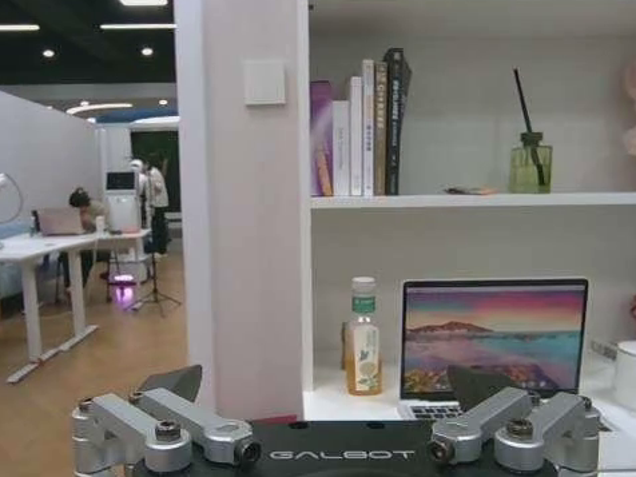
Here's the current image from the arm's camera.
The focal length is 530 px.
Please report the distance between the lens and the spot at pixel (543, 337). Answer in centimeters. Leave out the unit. 86.0
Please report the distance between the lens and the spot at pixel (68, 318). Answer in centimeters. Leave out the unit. 418.1
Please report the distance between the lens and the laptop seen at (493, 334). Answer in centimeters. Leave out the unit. 85.5
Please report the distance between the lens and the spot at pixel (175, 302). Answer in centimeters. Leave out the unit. 476.6
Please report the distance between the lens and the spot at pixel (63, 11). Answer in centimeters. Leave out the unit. 595.4
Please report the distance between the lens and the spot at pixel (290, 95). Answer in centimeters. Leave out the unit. 110.9
